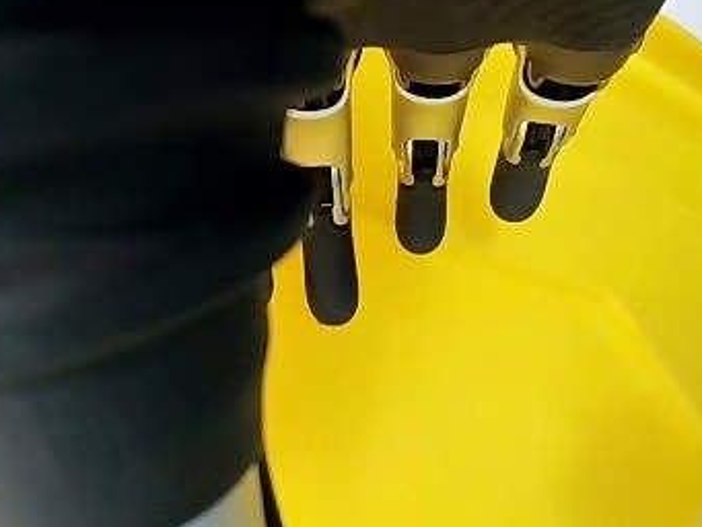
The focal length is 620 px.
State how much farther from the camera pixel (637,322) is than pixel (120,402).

7.0 inches

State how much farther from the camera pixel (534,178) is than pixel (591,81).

1.7 inches

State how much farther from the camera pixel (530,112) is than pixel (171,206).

3.3 inches

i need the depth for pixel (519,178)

6.3 inches

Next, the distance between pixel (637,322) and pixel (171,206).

8.7 inches

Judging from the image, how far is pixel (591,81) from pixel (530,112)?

0.8 inches

